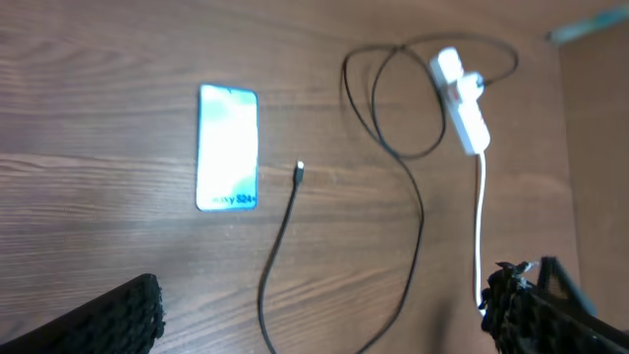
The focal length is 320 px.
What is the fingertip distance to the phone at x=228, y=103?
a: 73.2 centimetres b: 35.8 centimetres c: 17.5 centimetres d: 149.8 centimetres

b: 35.8 centimetres

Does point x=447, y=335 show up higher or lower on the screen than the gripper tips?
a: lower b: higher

a: lower

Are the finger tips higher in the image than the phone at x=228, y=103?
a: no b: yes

a: no

